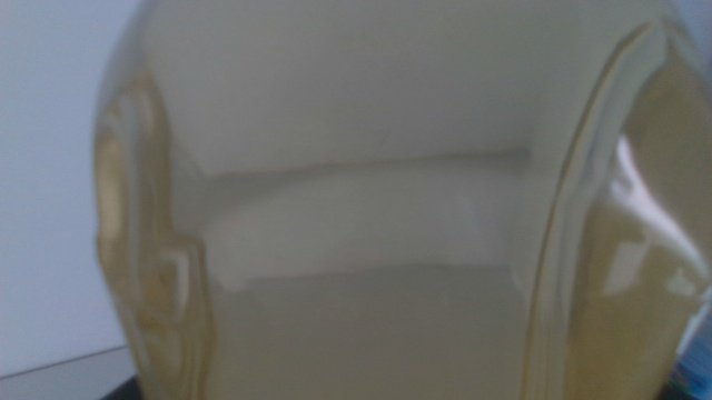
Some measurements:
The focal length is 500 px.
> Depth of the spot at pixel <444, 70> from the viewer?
25 cm
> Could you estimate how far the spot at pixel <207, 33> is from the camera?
23 cm
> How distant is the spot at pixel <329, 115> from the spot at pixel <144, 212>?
10 cm
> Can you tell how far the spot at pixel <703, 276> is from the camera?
31 cm
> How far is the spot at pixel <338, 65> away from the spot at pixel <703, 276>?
26 cm
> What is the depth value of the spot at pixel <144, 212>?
23 cm
